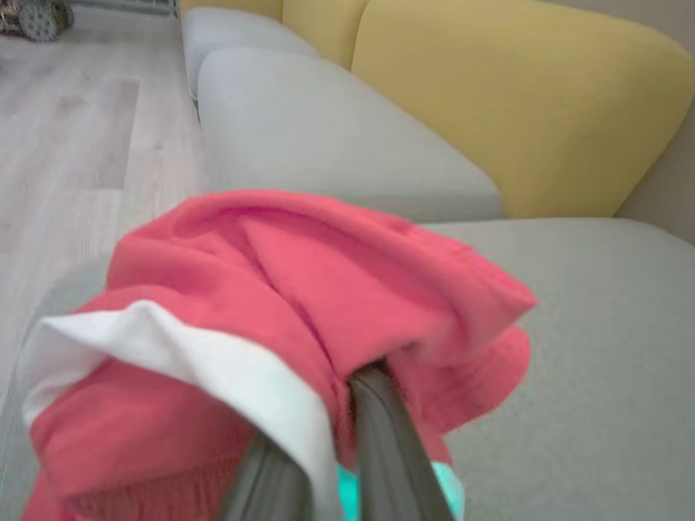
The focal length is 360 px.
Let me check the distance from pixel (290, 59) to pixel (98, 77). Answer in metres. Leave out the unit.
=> 1.23
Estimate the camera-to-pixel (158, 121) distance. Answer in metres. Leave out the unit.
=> 1.53
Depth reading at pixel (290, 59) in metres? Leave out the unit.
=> 1.32
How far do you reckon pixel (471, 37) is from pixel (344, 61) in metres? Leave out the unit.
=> 0.79
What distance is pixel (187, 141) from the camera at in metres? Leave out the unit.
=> 1.43
